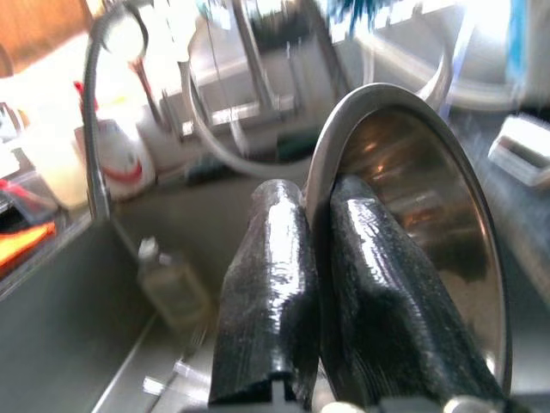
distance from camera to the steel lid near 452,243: 17.0cm
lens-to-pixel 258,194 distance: 8.5cm
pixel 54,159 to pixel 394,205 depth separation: 41.2cm
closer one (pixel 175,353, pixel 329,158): pixel 329,158
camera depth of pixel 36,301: 43.5cm
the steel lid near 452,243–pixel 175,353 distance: 47.6cm
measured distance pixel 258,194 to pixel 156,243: 52.0cm
